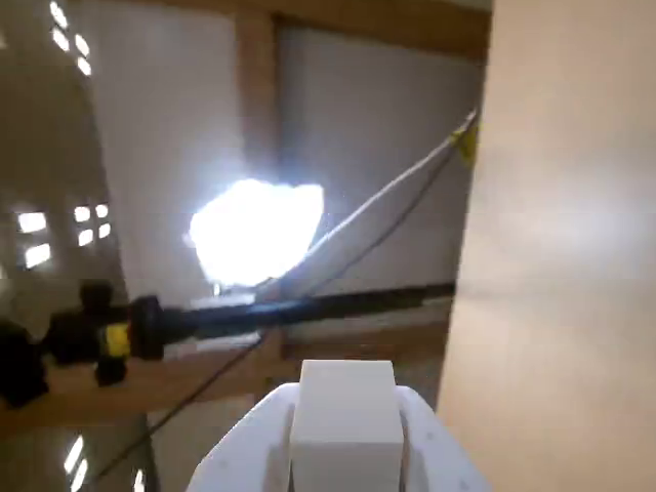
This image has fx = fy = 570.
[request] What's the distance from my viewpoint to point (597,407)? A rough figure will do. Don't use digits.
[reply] fifteen inches
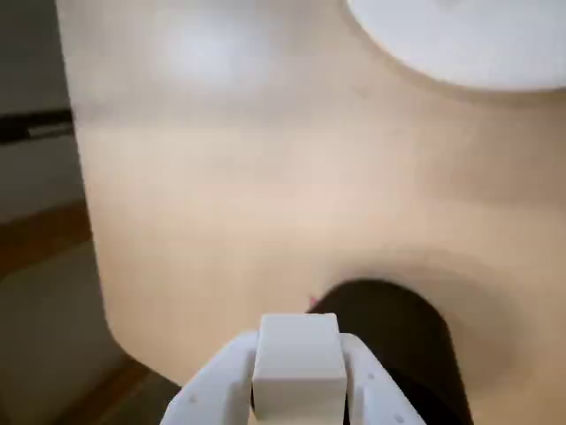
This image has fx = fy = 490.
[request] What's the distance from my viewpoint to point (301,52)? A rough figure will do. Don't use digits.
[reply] eleven inches
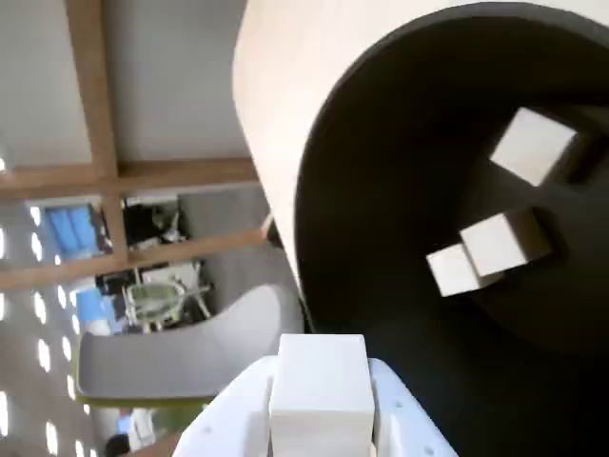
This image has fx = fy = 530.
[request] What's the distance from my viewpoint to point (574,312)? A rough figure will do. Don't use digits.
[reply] eight inches
